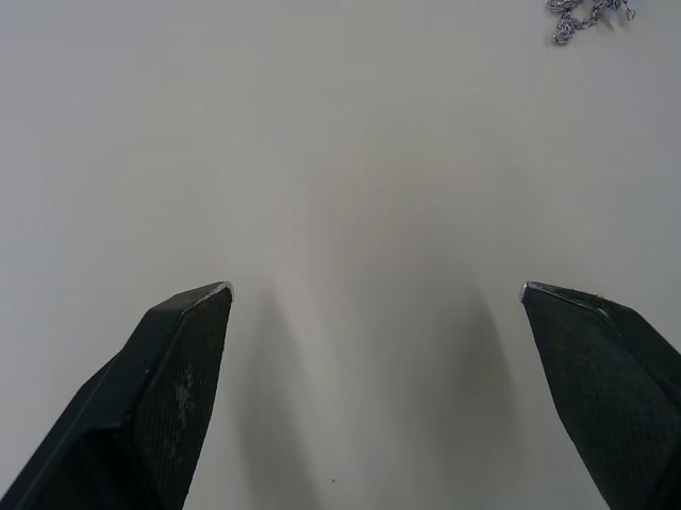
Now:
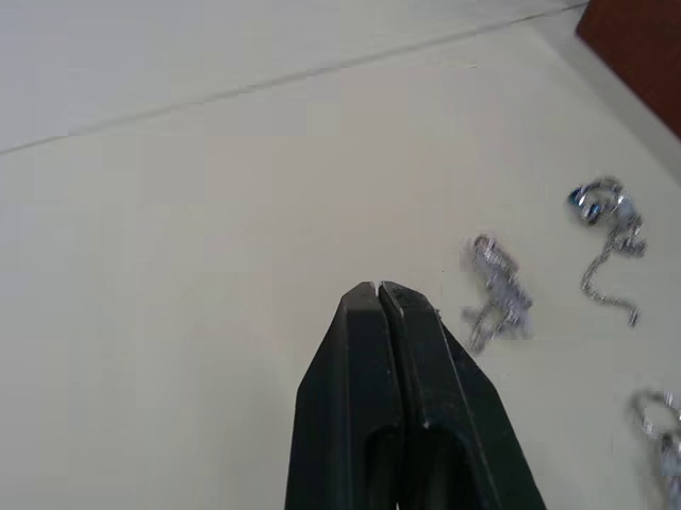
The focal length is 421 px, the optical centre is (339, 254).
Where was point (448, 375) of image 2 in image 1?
on the gripper
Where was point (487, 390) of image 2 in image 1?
on the gripper
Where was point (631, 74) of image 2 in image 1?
out of view
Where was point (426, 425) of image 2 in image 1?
on the gripper
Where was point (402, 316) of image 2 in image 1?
on the gripper
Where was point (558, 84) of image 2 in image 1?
out of view
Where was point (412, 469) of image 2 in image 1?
on the gripper
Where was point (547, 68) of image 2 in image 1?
out of view
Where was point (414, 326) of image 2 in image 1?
on the gripper
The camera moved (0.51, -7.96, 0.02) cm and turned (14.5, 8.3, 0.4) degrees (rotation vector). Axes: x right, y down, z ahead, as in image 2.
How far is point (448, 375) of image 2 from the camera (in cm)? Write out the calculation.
Match in image 1: it moves with the camera, so can't triangulate
Estimated depth: about 6.4 cm
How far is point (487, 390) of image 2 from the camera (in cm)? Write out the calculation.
Match in image 1: it moves with the camera, so can't triangulate
Estimated depth: about 6.5 cm
